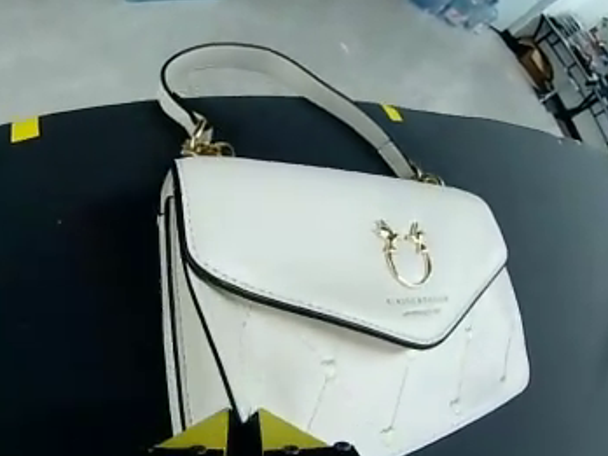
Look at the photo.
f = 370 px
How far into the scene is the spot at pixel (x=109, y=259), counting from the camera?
The distance from the camera to the spot at pixel (x=109, y=259) is 6.2 inches.
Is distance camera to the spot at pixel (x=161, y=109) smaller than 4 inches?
Nope.
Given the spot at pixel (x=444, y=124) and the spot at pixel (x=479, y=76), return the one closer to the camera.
Comparing the spot at pixel (x=444, y=124) and the spot at pixel (x=479, y=76), the smaller distance from the camera belongs to the spot at pixel (x=444, y=124).
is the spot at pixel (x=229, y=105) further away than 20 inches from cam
Nope.
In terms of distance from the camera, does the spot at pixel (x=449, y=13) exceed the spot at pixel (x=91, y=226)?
Yep.
